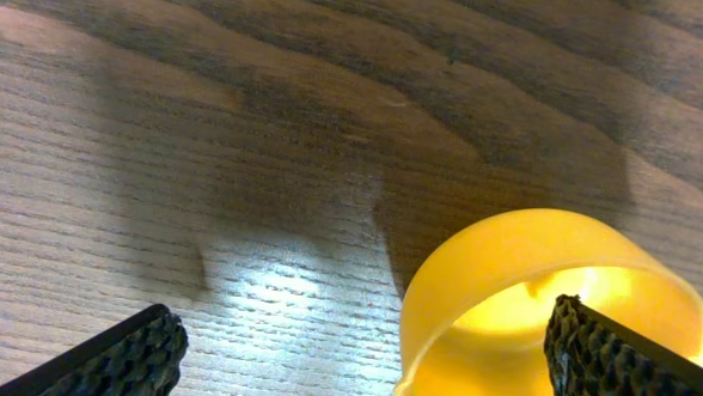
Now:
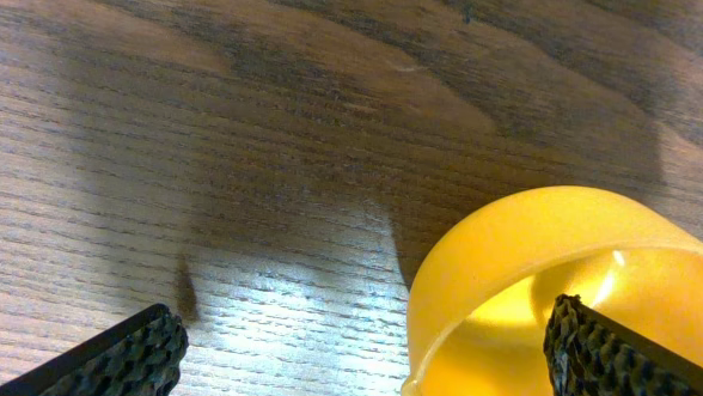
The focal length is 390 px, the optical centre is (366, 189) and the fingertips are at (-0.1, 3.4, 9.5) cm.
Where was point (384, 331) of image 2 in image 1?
[380, 340]
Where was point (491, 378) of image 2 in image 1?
[478, 382]
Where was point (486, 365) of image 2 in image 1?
[471, 371]
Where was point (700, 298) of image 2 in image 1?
[660, 314]
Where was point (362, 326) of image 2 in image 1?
[360, 334]
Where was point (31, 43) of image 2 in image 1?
[67, 84]
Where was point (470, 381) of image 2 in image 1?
[457, 385]
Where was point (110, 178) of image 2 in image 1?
[133, 203]
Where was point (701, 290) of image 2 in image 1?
[661, 306]
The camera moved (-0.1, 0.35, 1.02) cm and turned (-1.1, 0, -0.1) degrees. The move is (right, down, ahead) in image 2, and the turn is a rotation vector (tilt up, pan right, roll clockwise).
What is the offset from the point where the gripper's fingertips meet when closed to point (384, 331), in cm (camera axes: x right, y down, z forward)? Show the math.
Match in image 1: (380, 340)
Lens distortion: small
Corrected for the turn = (380, 340) rotated by (1.1, 0, 0.1) degrees = (380, 331)
Disparity in x = 380 - 384 = -4 px, too small to triangulate
Estimated depth ≈ 10.6 cm
Right of the camera = (x - centre x) · depth / focal length = (384 - 366) · 10.6 / 390 = 0.5 cm
Down from the camera = (y - centre y) · depth / focal length = (331 - 189) · 10.6 / 390 = 3.9 cm
Offset = (right, down, depth) - fingertips = (0.5, 3.9, 10.6) - (-0.1, 3.4, 9.5) = (0.6, 0.5, 1.1) cm
Between the fingers? maybe
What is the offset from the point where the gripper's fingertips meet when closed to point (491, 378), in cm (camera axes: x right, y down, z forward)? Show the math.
Match in image 1: (478, 382)
Lens distortion: small, but there's too little parallax to triangulate reliably
Estimated depth ≈ 9.7 cm
Right of the camera = (x - centre x) · depth / focal length = (491 - 366) · 9.7 / 390 = 3.1 cm
Down from the camera = (y - centre y) · depth / focal length = (378 - 189) · 9.7 / 390 = 4.7 cm
Offset = (right, down, depth) - fingertips = (3.1, 4.7, 9.7) - (-0.1, 3.4, 9.5) = (3.2, 1.3, 0.2) cm
Between the fingers? maybe
